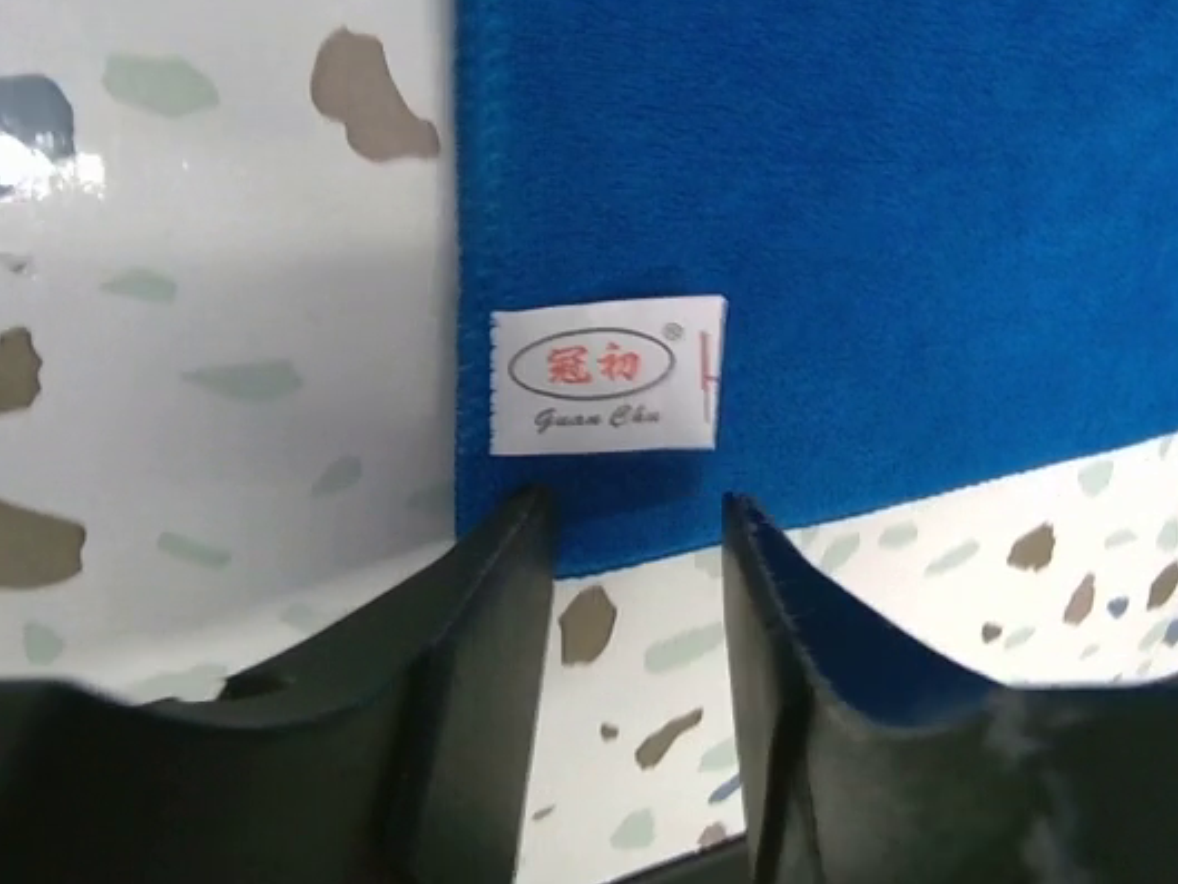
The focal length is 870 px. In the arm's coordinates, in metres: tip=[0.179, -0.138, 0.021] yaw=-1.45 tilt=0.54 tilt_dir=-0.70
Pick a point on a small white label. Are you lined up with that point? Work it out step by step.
Small white label: pixel (602, 377)
Spot straight below the gripper: (615, 475)
Offset right in the image ≈ -0.002 m
Offset up in the image ≈ 0.020 m
Image right, in the arm's axes = (cos(yaw), sin(yaw)) = (cos(-1.45), sin(-1.45)) = (0.121, -0.993)
Image up, in the arm's axes = (-sin(yaw), cos(yaw)) = (0.993, 0.121)
Move = offset right · image right + offset up · image up = -0.002 · (0.121, -0.993) + 0.020 · (0.993, 0.121) = (0.020, 0.004) m
Goal = tip + move = (0.179, -0.138) + (0.020, 0.004) = (0.199, -0.134) m
Length of the move = √(0.020² + 0.004²) = 0.02040 m
Lined up (within 0.02 m)? 0.02040 ≥ 0.02, so no
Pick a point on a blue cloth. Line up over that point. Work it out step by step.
Blue cloth: pixel (996, 107)
Spot straight below the gripper: (615, 475)
Offset right in the image ≈ 0.074 m
Offset up in the image ≈ 0.060 m
Image right, in the arm's axes = (cos(yaw), sin(yaw)) = (cos(-1.45), sin(-1.45)) = (0.121, -0.993)
Image up, in the arm's axes = (-sin(yaw), cos(yaw)) = (0.993, 0.121)
Move = offset right · image right + offset up · image up = 0.074 · (0.121, -0.993) + 0.060 · (0.993, 0.121) = (0.069, -0.066) m
Goal = tip + move = (0.179, -0.138) + (0.069, -0.066) = (0.248, -0.204) m
Length of the move = √(0.069² + (-0.066)²) = 0.095 m
Lined up before the move (within 0.02 m)? 0.095 ≥ 0.02, so no
